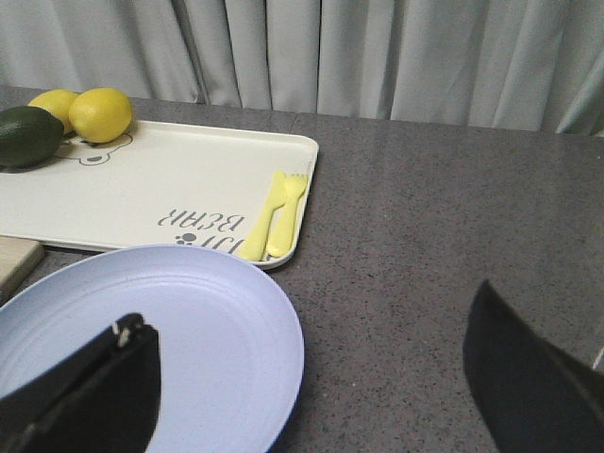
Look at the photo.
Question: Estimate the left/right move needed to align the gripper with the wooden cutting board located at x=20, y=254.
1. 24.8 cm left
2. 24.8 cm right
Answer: 1. 24.8 cm left

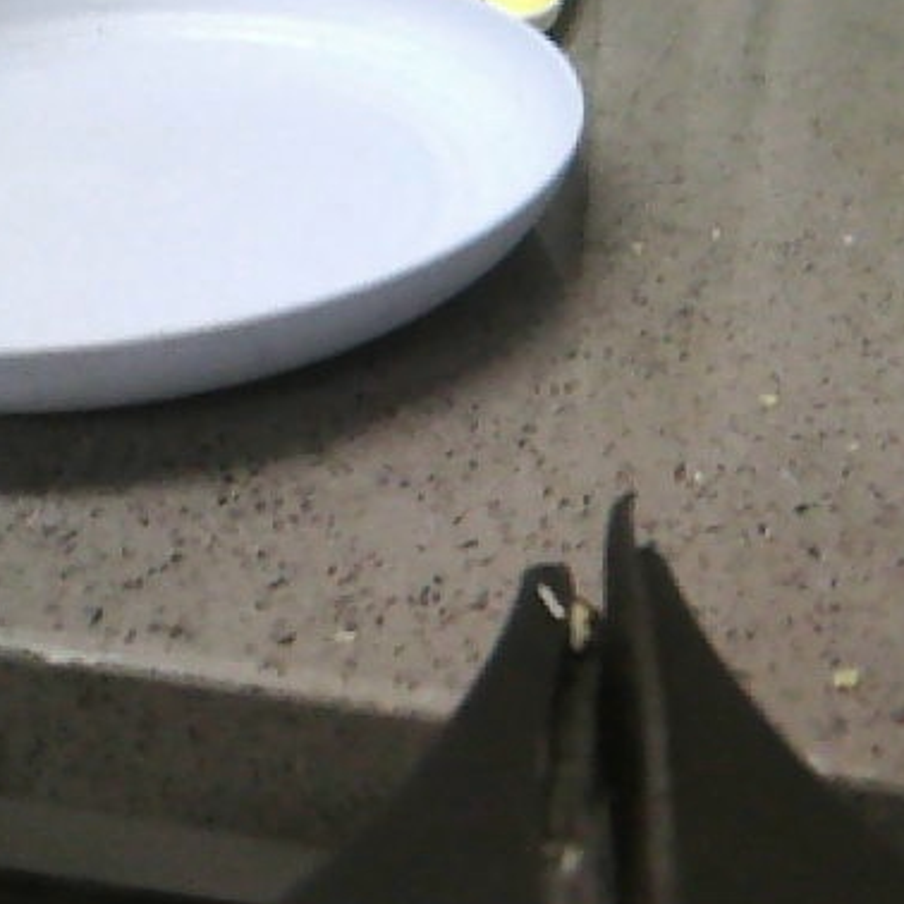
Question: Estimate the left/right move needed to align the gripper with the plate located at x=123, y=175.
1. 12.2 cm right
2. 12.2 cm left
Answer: 2. 12.2 cm left

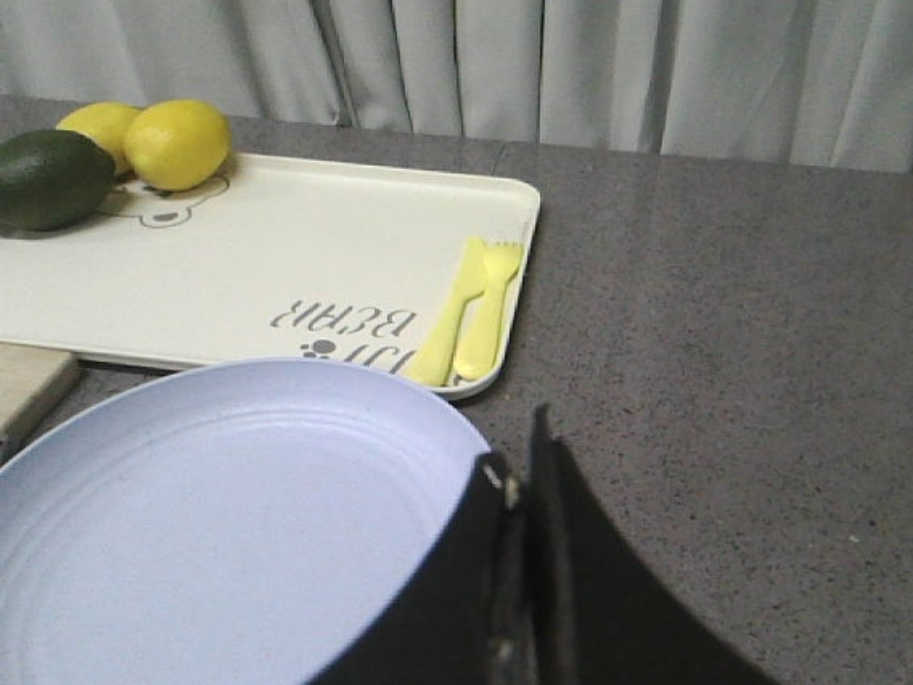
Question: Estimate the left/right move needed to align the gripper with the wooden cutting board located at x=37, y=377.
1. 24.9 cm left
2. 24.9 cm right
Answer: 1. 24.9 cm left

